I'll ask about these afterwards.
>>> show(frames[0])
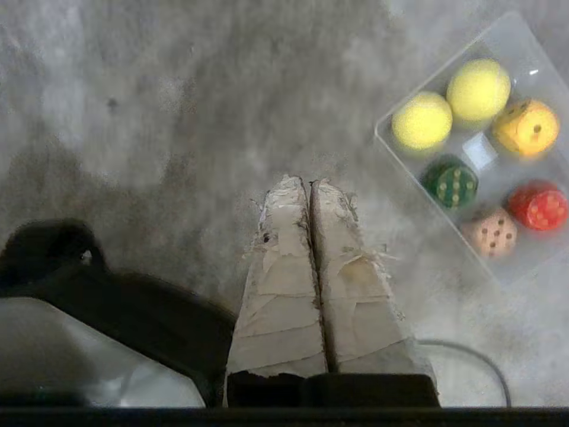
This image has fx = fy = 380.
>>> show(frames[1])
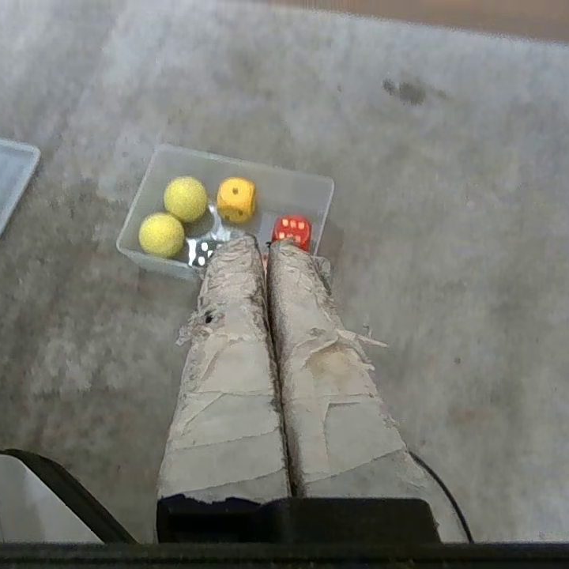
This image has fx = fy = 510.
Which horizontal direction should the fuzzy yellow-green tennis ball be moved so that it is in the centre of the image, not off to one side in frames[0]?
Left
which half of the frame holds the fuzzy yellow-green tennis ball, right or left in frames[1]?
Left
